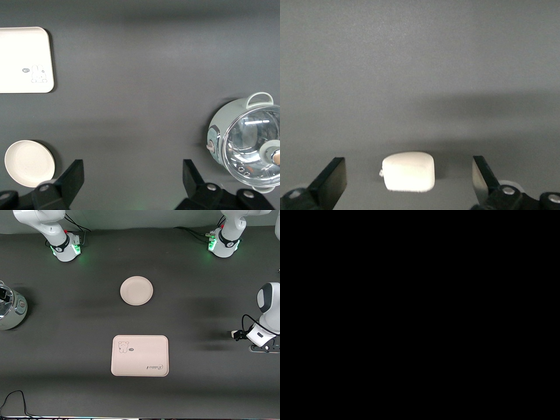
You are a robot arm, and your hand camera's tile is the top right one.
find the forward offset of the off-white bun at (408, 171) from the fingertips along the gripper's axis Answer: roughly 9.3 centimetres
